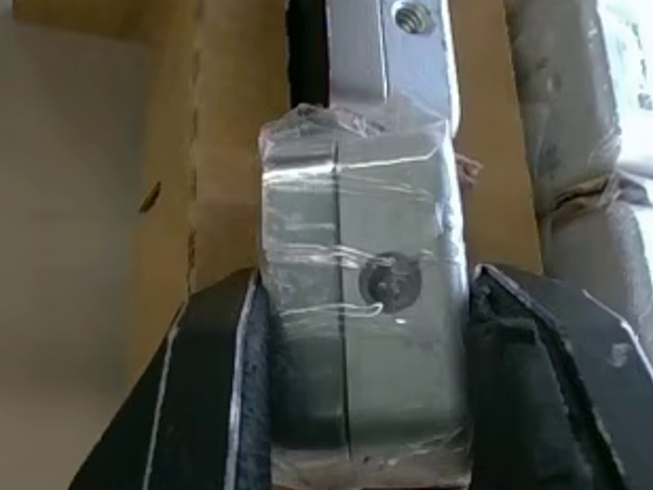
the spot at pixel (153, 172) distance from lens: 142 millimeters
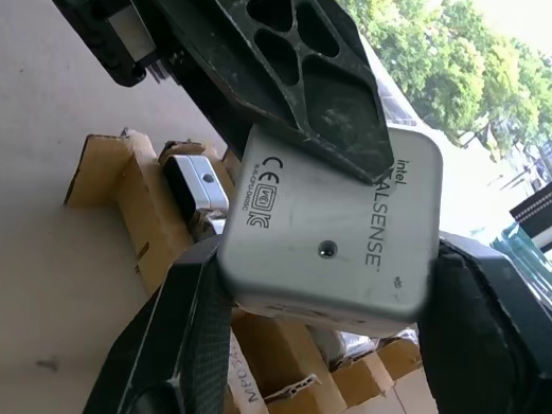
the spot at pixel (354, 239) distance from lens: 85 millimeters
